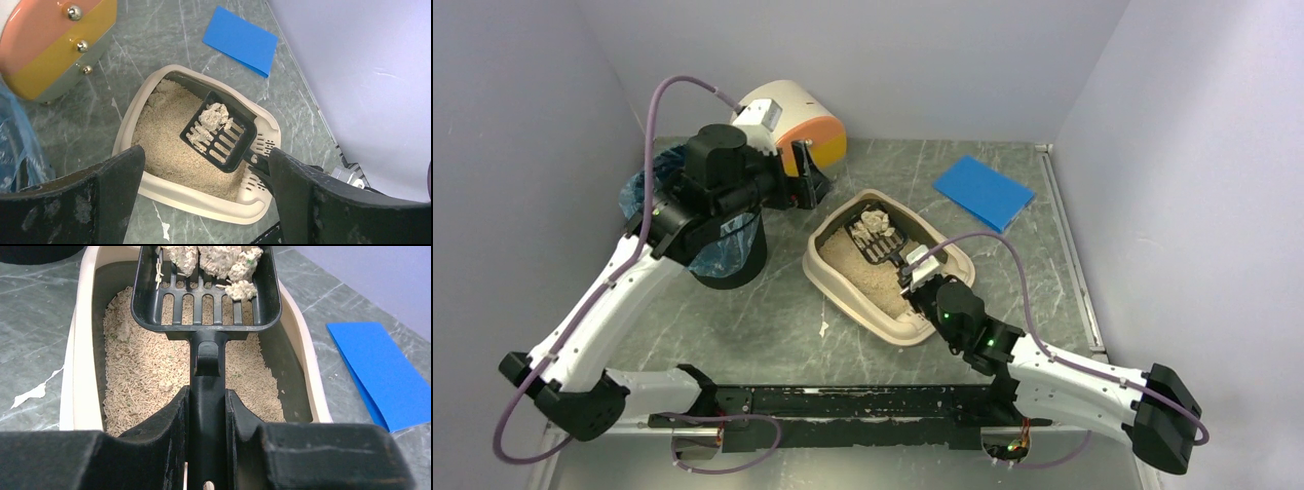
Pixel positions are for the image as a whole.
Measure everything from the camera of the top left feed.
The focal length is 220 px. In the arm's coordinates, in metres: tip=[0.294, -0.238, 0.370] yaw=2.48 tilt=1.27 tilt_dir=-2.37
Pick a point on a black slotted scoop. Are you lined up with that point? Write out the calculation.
Black slotted scoop: pixel (231, 147)
Where the gripper would land if lowered straight down: (140, 184)
Offset right in the picture ≈ 0.128 m
Offset up in the picture ≈ 0.058 m
Picture right, in the arm's axes = (cos(yaw), sin(yaw)) = (cos(2.48), sin(2.48)) = (-0.789, 0.614)
Picture up, in the arm's axes = (-sin(yaw), cos(yaw)) = (-0.614, -0.789)
Move = offset right × picture right + offset up × picture up = 0.128 × (-0.789, 0.614) + 0.058 × (-0.614, -0.789) = (-0.137, 0.033) m
Goal = tip + move = (0.294, -0.238) + (-0.137, 0.033) = (0.157, -0.205) m
Length of the move = √((-0.137)² + 0.033²) = 0.141 m
Lined up (within 0.02 m)? 0.141 ≥ 0.02, so no
